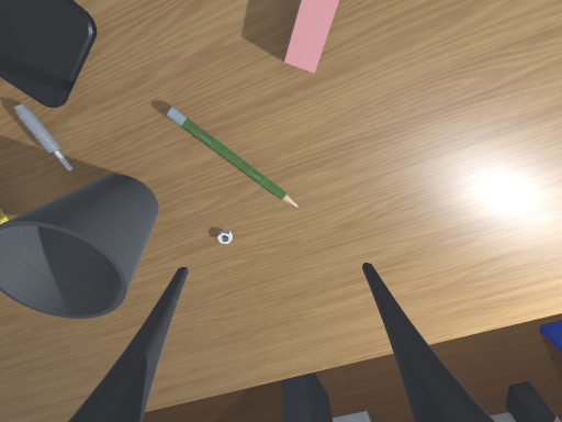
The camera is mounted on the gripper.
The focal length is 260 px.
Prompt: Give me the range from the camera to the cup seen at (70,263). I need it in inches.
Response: about 8.0 in

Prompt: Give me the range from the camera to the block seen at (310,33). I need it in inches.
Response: about 6.4 in

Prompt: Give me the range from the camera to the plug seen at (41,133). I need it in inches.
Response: about 7.8 in

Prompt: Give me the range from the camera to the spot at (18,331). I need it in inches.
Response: about 12.9 in

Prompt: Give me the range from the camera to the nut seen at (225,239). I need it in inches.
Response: about 10.4 in

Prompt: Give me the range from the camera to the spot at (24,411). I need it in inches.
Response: about 17.2 in

